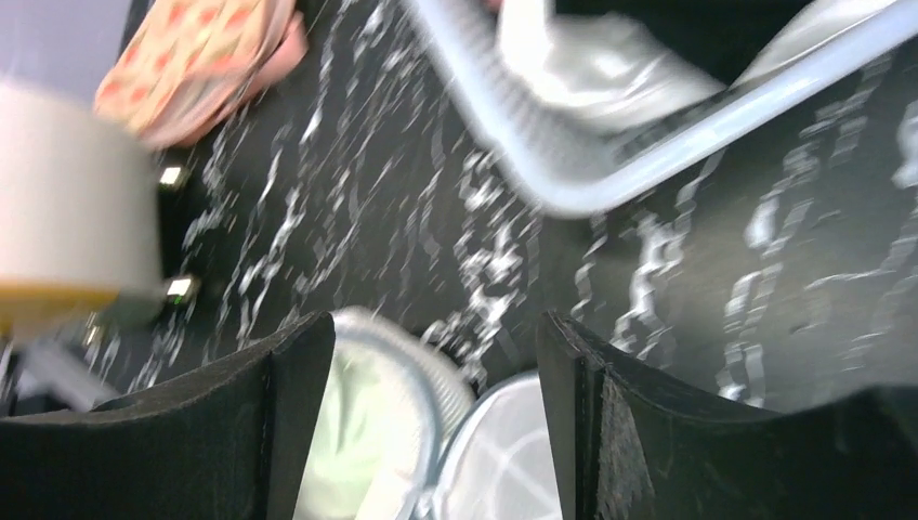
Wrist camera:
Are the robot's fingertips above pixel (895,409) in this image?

Yes.

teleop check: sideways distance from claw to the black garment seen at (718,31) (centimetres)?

Estimate: 13.4 centimetres right.

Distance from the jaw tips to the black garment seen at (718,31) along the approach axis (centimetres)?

Looks like 14.3 centimetres.

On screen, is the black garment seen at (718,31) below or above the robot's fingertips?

In the picture, the black garment seen at (718,31) is above the robot's fingertips.

